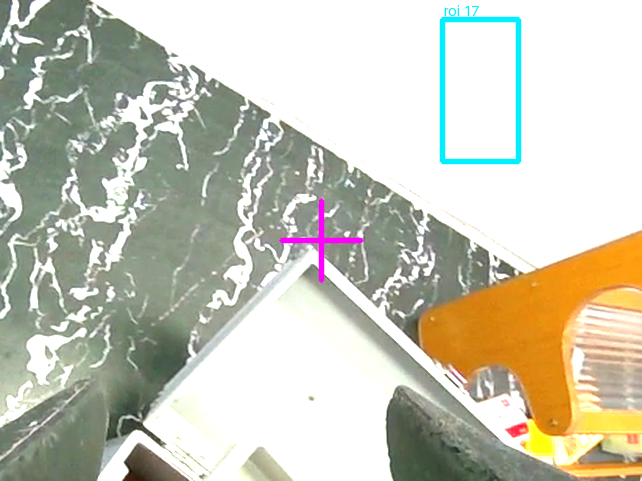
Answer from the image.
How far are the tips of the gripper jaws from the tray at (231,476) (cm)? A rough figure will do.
It measures 22 cm.
